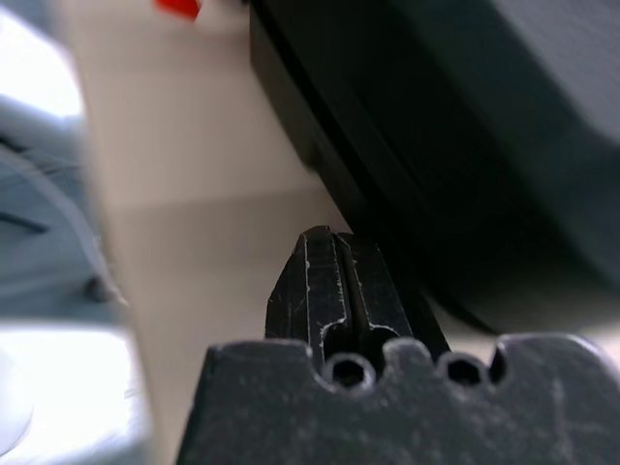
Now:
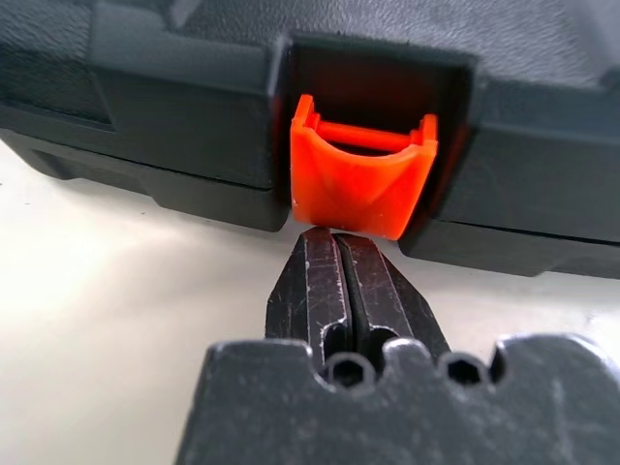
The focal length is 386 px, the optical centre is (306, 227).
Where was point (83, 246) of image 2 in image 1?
out of view
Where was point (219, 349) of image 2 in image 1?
on the gripper
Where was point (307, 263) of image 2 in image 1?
on the gripper
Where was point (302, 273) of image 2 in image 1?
on the gripper
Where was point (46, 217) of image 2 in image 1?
out of view
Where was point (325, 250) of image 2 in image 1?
on the gripper
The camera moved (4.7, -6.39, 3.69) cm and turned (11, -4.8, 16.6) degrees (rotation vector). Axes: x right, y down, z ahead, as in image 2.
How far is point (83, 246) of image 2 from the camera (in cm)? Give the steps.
Match in image 1: out of view, so can't triangulate
Estimated depth ≈ 11.2 cm
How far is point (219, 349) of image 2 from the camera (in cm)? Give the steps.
Match in image 1: it moves with the camera, so can't triangulate
Estimated depth ≈ 5.0 cm
